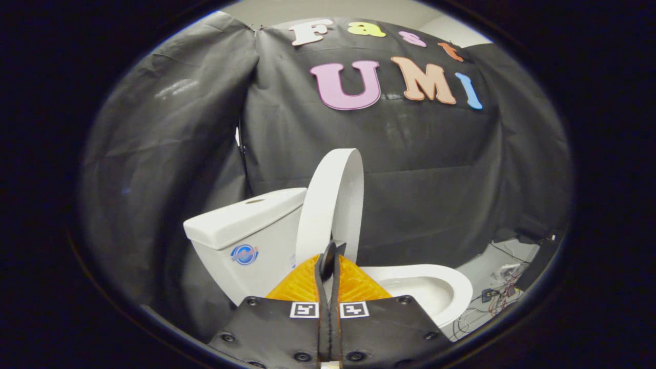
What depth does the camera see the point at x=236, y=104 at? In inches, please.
20.5 inches
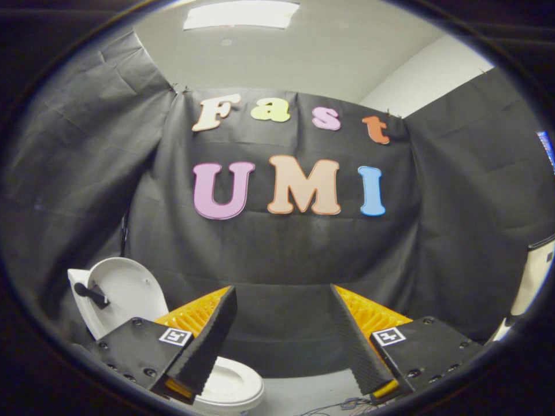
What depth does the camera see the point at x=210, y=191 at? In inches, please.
32.6 inches
